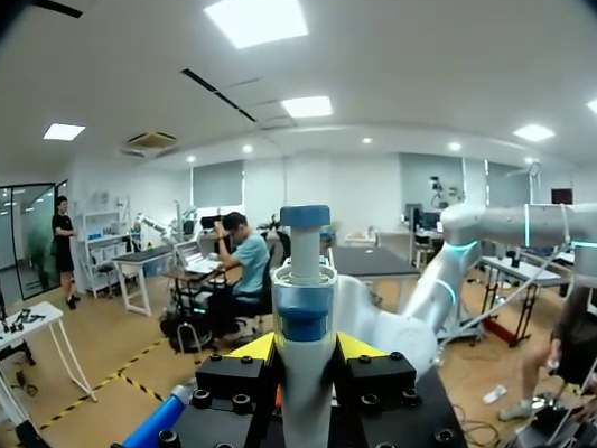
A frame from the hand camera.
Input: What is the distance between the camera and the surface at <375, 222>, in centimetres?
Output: 512.4 cm
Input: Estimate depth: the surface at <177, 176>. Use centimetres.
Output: 565.3 cm
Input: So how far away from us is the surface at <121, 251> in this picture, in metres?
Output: 3.745 m
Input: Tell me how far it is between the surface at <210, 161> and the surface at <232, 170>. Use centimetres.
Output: 59.5 cm
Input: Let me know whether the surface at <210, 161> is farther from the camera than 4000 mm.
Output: yes
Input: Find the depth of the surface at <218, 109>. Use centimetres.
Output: 277.6 cm
